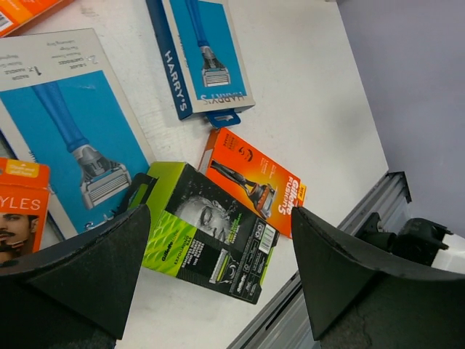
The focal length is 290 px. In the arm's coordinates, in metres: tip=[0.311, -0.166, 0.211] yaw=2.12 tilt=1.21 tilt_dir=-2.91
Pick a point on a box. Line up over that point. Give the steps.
Box: at (194, 30)
Where the gripper would land: (109, 222)
Offset right in the picture: about 0.068 m
Offset up in the picture: about 0.242 m
Picture right, in the arm's axes = (cos(yaw), sin(yaw)) = (cos(2.12), sin(2.12)) = (-0.522, 0.853)
Picture up, in the arm's axes = (-sin(yaw), cos(yaw)) = (-0.853, -0.522)
Move = offset right * picture right + offset up * picture up = 0.068 * (-0.522, 0.853) + 0.242 * (-0.853, -0.522) = (-0.242, -0.068) m
Goal = tip + move = (0.311, -0.166) + (-0.242, -0.068) = (0.069, -0.234) m
Length of the move = sqrt((-0.242)^2 + (-0.068)^2) = 0.251 m
Lined up already (within 0.02 m)? 0.251 >= 0.02, so no
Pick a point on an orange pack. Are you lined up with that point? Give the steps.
Orange pack: at (25, 194)
Where the gripper would land: (109, 222)
Offset right in the picture: about -0.079 m
Offset up in the picture: about 0.015 m
Picture right, in the arm's axes = (cos(yaw), sin(yaw)) = (cos(2.12), sin(2.12)) = (-0.522, 0.853)
Picture up, in the arm's axes = (-sin(yaw), cos(yaw)) = (-0.853, -0.522)
Move = offset right * picture right + offset up * picture up = -0.079 * (-0.522, 0.853) + 0.015 * (-0.853, -0.522) = (0.028, -0.075) m
Goal = tip + move = (0.311, -0.166) + (0.028, -0.075) = (0.339, -0.241) m
Length of the move = sqrt(0.028^2 + (-0.075)^2) = 0.080 m
Lined up (within 0.02 m)? 0.080 >= 0.02, so no
